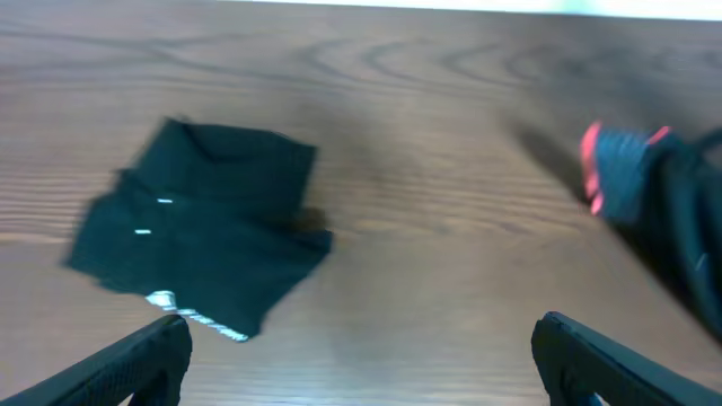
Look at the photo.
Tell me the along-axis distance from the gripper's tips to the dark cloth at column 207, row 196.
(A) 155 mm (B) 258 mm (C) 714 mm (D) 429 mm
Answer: B
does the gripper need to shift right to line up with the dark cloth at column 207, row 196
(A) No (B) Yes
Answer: A
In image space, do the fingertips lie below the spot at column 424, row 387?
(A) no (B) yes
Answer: A
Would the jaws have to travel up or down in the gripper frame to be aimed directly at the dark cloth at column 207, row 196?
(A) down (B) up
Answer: A
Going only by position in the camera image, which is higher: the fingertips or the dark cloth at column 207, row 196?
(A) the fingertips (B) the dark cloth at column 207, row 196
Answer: B
